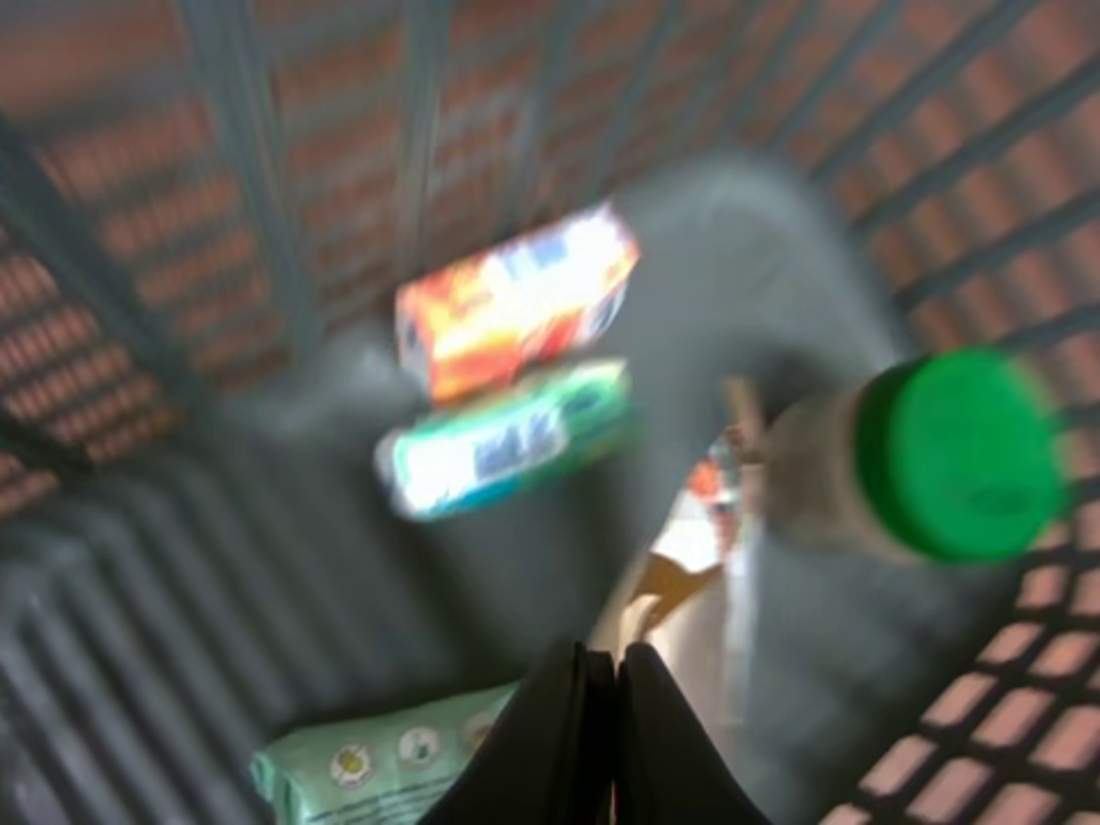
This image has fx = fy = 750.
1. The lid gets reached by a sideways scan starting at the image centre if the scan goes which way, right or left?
right
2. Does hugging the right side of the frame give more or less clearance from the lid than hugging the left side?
less
